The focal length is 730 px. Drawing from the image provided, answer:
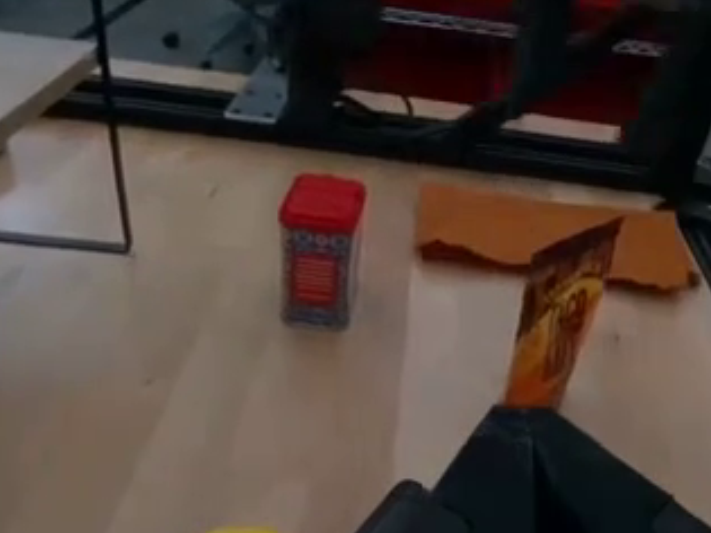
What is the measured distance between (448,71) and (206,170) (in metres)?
1.477

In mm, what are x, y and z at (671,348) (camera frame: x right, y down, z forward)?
(223, 58, 488)

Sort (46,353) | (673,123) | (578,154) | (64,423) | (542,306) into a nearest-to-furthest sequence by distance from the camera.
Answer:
1. (673,123)
2. (542,306)
3. (64,423)
4. (46,353)
5. (578,154)

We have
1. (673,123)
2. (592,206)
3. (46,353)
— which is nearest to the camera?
(673,123)

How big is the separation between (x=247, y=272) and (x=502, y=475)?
47.2cm

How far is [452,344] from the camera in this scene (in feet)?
1.574

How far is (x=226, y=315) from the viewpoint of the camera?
49.4 cm

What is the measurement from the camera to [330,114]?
0.738 metres

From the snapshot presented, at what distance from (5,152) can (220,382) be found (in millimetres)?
361

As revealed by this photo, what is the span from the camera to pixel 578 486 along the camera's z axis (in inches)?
2.92

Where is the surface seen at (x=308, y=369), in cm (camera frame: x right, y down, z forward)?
(-2.7, 6.3, 45.3)

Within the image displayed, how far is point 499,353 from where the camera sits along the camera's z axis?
47.5cm

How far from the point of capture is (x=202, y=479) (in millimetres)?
375

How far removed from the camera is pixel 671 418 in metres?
0.428

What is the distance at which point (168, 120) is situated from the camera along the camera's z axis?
0.738 m

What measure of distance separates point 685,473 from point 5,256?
0.467 metres

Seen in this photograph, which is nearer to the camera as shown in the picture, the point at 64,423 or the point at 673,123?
the point at 673,123

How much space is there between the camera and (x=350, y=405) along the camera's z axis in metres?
0.426

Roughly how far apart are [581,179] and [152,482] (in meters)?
0.504

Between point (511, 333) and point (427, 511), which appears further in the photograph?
point (511, 333)

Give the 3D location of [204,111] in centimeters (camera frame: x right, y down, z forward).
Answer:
(-14.1, -14.7, 74.3)

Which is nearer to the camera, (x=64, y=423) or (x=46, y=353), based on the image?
(x=64, y=423)

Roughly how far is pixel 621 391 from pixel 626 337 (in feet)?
0.208
